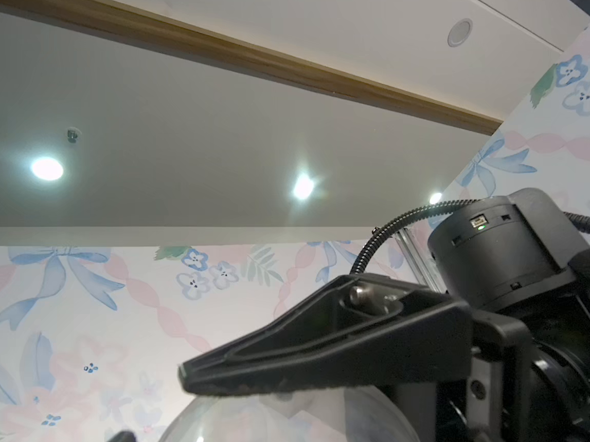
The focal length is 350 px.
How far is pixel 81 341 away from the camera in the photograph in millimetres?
531

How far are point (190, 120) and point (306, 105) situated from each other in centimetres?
59.4

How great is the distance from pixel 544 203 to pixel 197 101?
1.678 meters

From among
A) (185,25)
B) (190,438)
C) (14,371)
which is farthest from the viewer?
(185,25)

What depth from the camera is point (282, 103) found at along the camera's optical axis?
1.820m

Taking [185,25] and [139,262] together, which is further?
[185,25]

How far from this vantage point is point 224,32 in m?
1.542

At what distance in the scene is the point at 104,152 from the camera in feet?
5.591

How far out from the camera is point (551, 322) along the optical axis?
6.46 inches

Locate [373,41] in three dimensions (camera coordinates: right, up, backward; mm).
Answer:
(397, 834, -1782)

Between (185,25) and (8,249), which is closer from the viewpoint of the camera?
(8,249)

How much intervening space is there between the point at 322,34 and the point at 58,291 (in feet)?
5.014

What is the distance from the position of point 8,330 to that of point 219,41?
4.417 feet

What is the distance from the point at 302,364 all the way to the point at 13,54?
173.1 centimetres

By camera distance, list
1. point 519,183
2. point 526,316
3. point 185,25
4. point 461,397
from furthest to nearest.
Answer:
1. point 185,25
2. point 519,183
3. point 526,316
4. point 461,397

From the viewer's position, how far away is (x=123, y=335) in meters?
0.560

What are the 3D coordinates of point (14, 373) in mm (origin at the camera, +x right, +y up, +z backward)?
(-378, -195, -473)

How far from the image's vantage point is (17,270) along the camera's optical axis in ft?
1.842

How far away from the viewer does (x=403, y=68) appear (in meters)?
1.942

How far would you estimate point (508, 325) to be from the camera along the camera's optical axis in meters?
0.099

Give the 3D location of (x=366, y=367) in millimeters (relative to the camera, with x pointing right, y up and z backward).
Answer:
(18, -35, -84)

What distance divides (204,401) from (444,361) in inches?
2.53

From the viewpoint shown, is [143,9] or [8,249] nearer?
[8,249]
